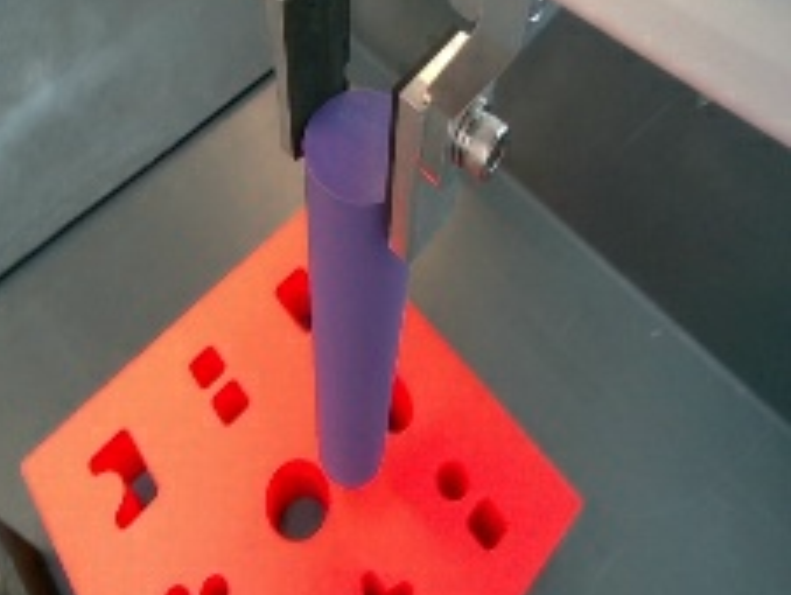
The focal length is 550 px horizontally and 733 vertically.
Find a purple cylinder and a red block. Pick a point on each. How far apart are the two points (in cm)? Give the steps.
Purple cylinder: pixel (358, 285), depth ~ 16.4 cm
Red block: pixel (218, 579), depth ~ 29.1 cm
Difference in the image plane ~ 13.6 cm
Depth difference = 29.1 - 16.4 = 12.7 cm
Straight-line distance = sqrt(difference in the image plane**2 + depth difference**2) = sqrt(13.6**2 + 12.7**2) = 18.6 cm
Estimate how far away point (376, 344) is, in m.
0.187
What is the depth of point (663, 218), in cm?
38.0
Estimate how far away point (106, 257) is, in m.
0.439
